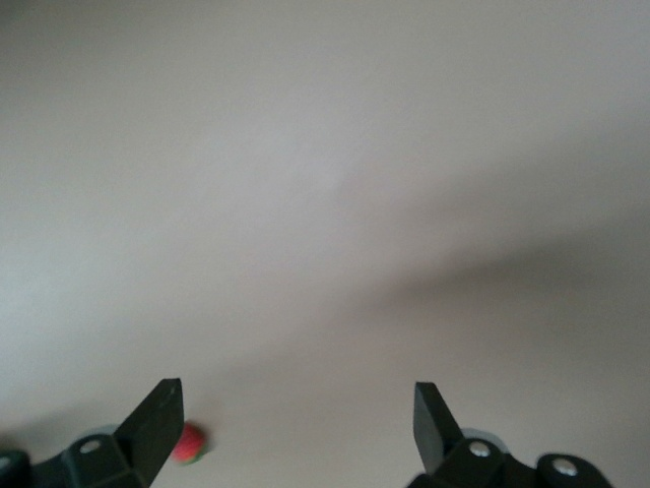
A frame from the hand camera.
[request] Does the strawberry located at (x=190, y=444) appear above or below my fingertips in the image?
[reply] The strawberry located at (x=190, y=444) appears below the fingertips in the image.
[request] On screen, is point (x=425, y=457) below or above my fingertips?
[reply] Point (x=425, y=457) appears below the fingertips in the frame.
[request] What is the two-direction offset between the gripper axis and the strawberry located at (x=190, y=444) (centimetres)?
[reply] Depth aside, aligning with the strawberry located at (x=190, y=444) needs a move of 12.7 cm to the left and 17.0 cm down.
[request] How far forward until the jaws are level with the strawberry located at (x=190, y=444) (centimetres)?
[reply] Measured along the approach axis, the fingertips are short of the strawberry located at (x=190, y=444) by 21.7 cm.
